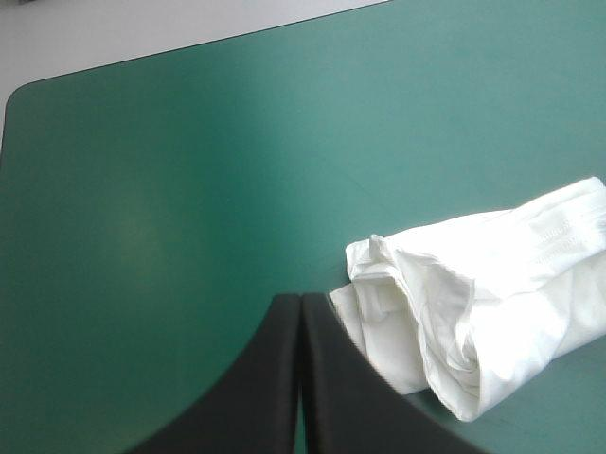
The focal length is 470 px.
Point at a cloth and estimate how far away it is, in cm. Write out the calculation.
Location: (459, 306)
Endpoints: (461, 216), (508, 395)
Size in pixels = sqrt((508 - 461)**2 + (395 - 216)**2) = 185 px
Real size ~ 16.0 cm
Depth = focal length * real size / size in pixels = 470 * 16.0 / 185 = 40.6 cm
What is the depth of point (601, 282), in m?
0.417
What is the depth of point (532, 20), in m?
0.557
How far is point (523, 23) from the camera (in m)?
0.557
